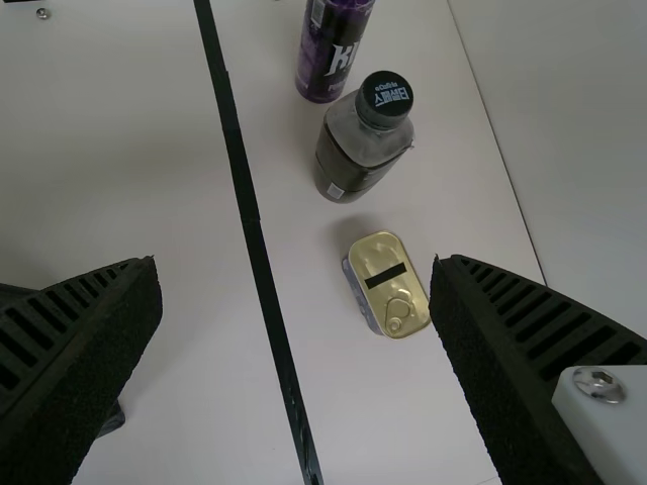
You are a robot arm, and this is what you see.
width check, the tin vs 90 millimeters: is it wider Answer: No
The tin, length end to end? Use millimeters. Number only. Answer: 100
